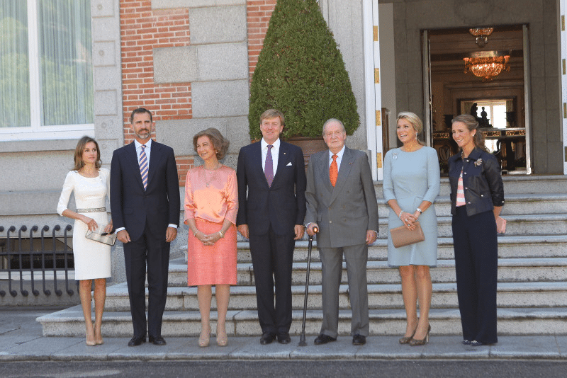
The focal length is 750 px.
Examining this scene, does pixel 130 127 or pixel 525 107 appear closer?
pixel 130 127

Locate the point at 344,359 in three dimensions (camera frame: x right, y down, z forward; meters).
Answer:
(0.47, 1.30, 5.74)

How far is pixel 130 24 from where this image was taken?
10039 mm

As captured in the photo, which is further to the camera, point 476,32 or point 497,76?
point 497,76

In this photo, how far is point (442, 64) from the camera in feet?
68.7

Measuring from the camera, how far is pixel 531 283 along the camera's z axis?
685 centimetres

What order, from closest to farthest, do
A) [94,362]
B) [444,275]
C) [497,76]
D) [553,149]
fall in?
[94,362]
[444,275]
[553,149]
[497,76]

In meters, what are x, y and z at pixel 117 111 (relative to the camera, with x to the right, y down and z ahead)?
(-2.23, -1.04, 10.06)

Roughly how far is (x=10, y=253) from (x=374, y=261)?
4.75 meters

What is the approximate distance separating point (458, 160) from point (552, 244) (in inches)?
76.3

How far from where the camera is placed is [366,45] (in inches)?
380

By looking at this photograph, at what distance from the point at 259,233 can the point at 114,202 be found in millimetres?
1274

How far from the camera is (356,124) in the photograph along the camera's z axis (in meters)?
8.51

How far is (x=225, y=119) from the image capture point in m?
9.80

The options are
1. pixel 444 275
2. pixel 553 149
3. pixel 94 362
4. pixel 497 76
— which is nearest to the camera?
pixel 94 362

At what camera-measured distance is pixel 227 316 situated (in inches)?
269

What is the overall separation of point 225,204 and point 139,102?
13.6 feet

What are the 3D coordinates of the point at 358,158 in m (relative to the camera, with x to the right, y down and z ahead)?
(0.62, -0.26, 6.23)

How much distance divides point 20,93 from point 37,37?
849mm

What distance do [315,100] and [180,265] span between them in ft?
7.58

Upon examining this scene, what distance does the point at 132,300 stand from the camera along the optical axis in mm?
6480

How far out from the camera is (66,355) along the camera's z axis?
6188 millimetres
